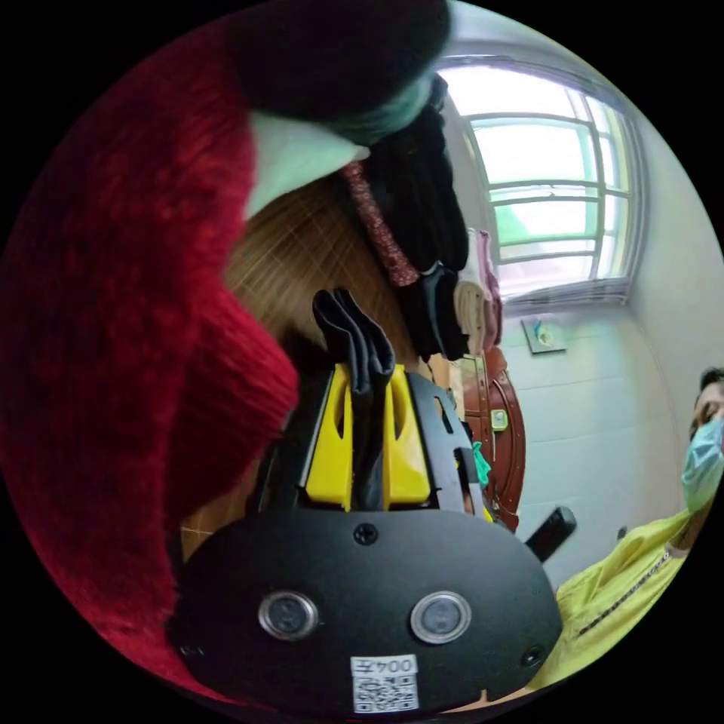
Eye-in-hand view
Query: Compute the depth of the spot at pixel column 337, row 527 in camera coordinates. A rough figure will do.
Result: 5 centimetres
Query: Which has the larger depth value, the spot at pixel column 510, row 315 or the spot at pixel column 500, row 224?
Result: The spot at pixel column 510, row 315
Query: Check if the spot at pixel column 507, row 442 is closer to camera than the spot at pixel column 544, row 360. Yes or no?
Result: Yes
